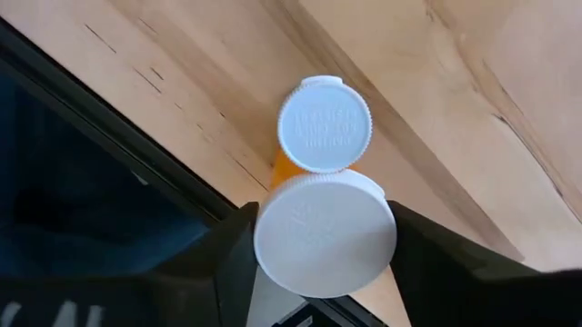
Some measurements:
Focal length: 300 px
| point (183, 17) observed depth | 12.1 centimeters |
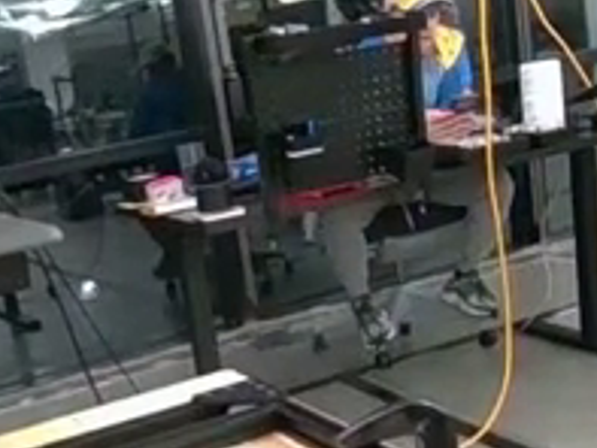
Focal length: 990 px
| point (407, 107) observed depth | 267.9 centimeters |
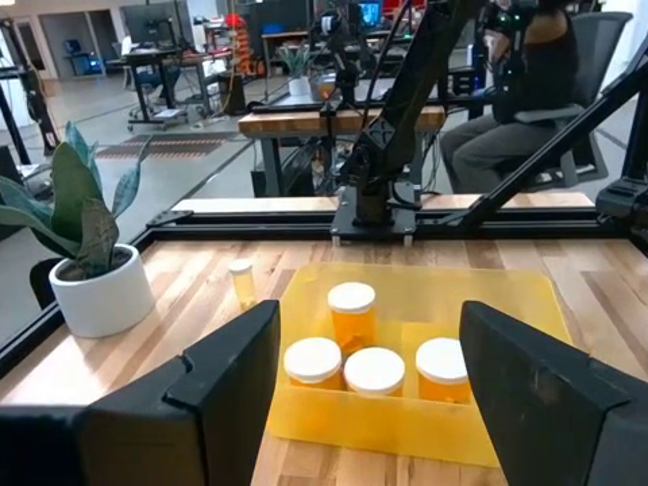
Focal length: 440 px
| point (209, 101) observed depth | 550.9 centimeters |
